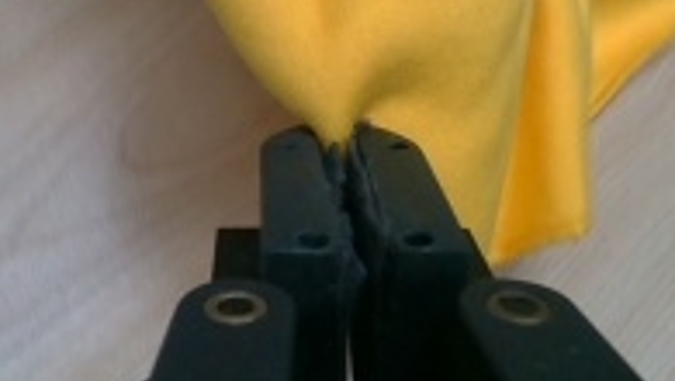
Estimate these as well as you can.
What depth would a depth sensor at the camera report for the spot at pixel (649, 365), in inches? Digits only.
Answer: 7.2
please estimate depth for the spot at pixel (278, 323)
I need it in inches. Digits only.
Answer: 2.7
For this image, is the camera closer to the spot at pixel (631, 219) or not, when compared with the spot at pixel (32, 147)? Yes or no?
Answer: no
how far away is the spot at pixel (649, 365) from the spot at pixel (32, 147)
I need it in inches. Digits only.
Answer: 5.8
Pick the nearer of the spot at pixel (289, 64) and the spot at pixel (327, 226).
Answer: spot at pixel (327, 226)
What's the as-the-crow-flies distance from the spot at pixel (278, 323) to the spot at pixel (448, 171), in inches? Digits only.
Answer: 2.6
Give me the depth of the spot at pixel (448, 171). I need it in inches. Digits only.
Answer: 5.1
